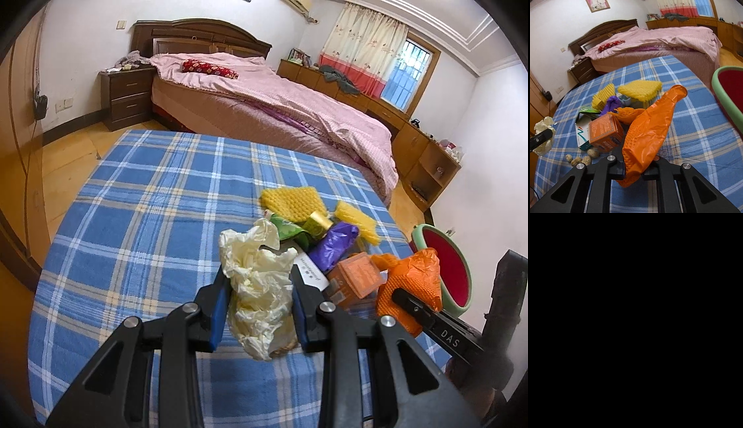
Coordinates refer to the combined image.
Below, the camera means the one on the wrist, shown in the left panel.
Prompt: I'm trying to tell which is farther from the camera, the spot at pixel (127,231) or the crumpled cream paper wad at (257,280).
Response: the spot at pixel (127,231)

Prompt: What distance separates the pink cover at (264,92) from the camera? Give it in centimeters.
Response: about 104.9 cm

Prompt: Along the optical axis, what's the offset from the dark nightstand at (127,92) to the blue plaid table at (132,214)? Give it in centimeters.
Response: about -90.5 cm

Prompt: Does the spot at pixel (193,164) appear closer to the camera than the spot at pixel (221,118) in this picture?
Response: yes

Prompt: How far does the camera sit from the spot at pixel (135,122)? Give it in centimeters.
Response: about 136.1 cm

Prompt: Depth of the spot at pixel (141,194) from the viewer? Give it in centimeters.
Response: about 22.5 cm

